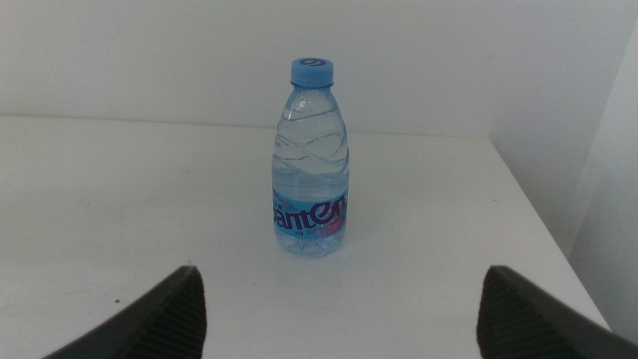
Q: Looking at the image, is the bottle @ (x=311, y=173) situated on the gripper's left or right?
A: Left.
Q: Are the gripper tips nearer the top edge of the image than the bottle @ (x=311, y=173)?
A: No.
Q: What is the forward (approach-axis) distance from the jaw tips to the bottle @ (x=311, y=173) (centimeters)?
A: 22.9 centimeters.
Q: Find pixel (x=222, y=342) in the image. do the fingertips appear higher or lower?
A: Higher.
